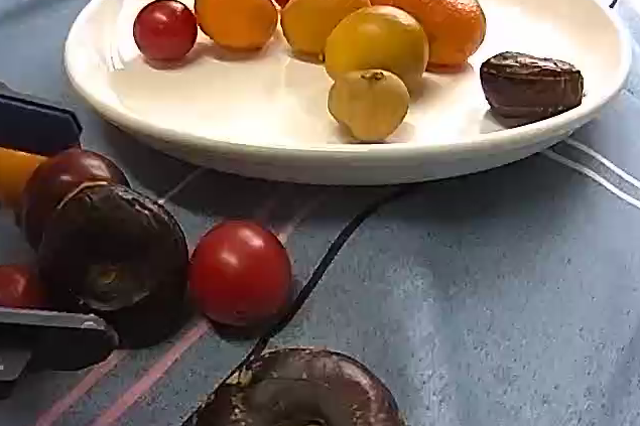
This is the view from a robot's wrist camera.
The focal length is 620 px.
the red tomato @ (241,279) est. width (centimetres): 3
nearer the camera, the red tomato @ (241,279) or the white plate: red tomato
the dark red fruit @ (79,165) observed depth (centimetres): 17
